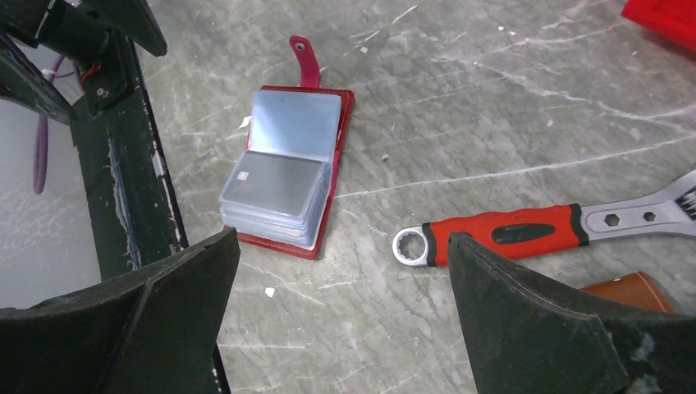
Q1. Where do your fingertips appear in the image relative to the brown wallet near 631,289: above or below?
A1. The fingertips appear above the brown wallet near 631,289 in the image.

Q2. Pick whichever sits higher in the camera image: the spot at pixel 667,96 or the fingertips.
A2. The spot at pixel 667,96 is higher in the camera image.

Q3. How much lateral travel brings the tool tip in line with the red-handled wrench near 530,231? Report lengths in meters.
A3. Just about 0.13m to the right.

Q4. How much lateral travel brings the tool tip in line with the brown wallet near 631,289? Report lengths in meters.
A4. Just about 0.18m to the right.

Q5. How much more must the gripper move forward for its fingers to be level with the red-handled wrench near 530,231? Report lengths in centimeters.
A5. Close to 6cm.

